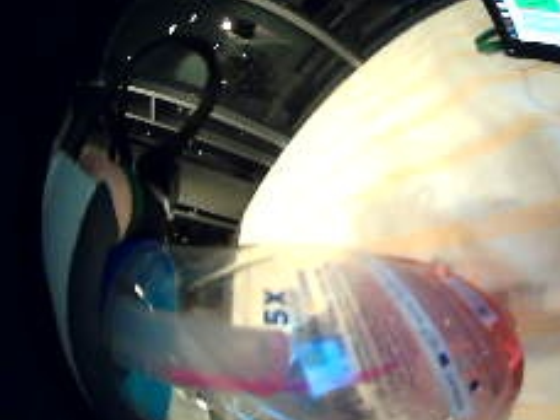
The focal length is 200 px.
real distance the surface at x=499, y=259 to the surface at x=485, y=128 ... 10 cm
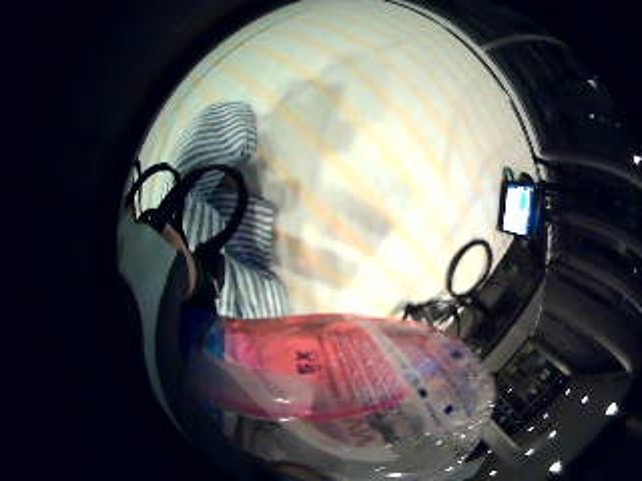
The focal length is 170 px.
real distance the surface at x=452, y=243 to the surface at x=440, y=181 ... 12 cm
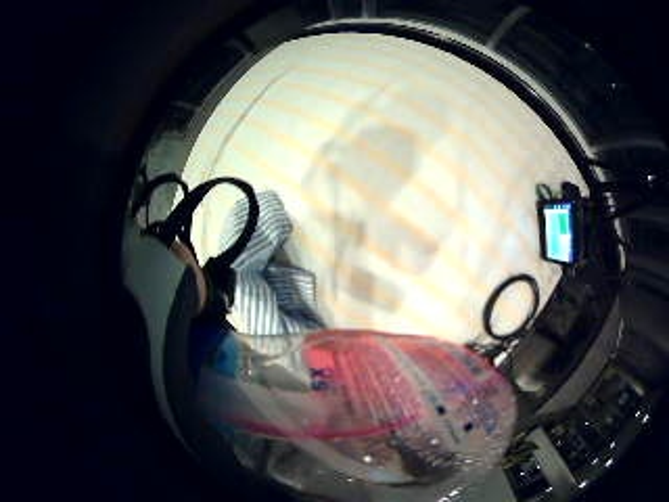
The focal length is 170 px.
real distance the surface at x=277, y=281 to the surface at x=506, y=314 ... 46 cm
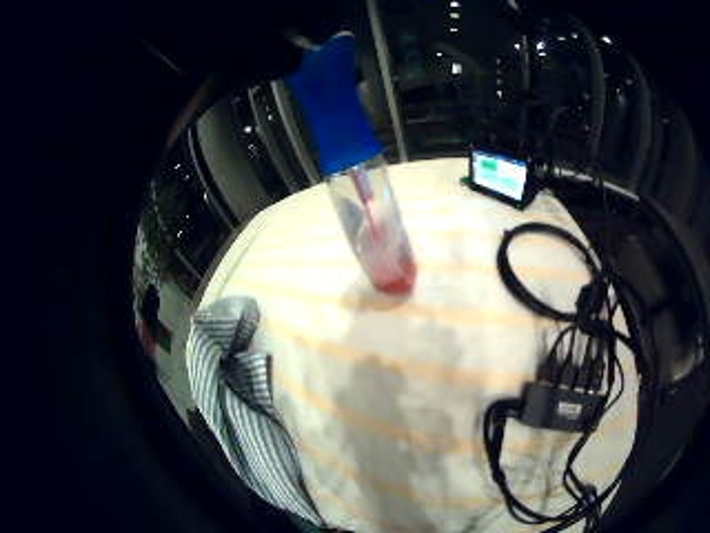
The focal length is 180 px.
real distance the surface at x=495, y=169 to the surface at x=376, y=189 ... 23 cm
